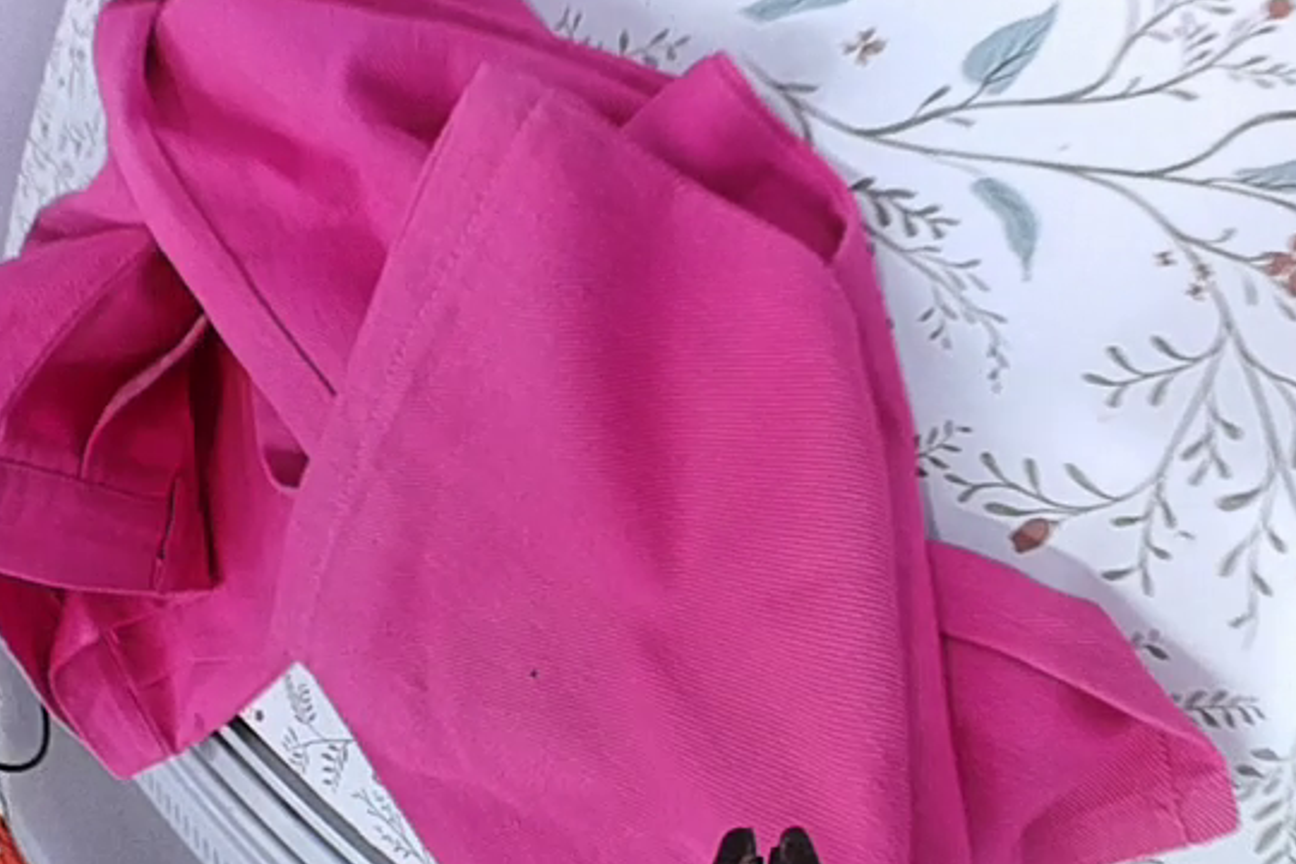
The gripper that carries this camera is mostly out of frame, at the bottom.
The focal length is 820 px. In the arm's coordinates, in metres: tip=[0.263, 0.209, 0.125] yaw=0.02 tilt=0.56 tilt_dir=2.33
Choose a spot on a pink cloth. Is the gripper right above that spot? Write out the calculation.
Pink cloth: pixel (584, 493)
Going straight down, the gripper lands at: (904, 679)
Gap right in the image ~ -0.076 m
Gap up in the image ~ 0.037 m
Image right, in the arm's axes = (cos(yaw), sin(yaw)) = (cos(0.02), sin(0.02)) = (1.000, 0.020)
Image up, in the arm's axes = (-sin(yaw), cos(yaw)) = (-0.020, 1.000)
Move = gap right * image right + gap up * image up = -0.076 * (1.000, 0.020) + 0.037 * (-0.020, 1.000) = (-0.077, 0.035) m
New position = tip + move = (0.263, 0.209) + (-0.077, 0.035) = (0.186, 0.244) m
Distance to move = sqrt((-0.077)**2 + 0.035**2) = 0.085 m
Lined up (within 0.02 m)? 0.085 >= 0.02, so no
